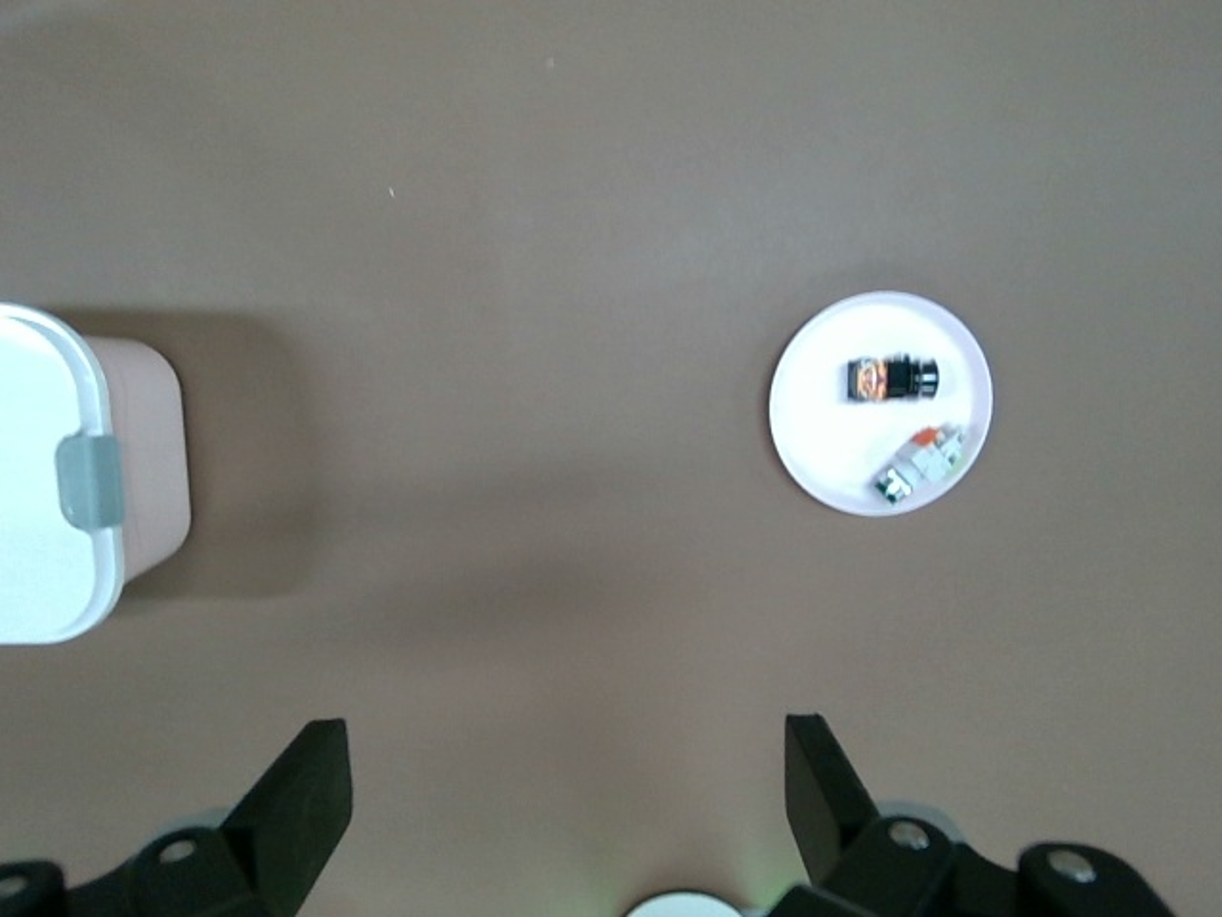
**how wide is the small white plate, more than 270 millimetres? Answer yes or no.**
no

**Which of the two, the orange switch or the white box, is further from the camera?**
orange switch

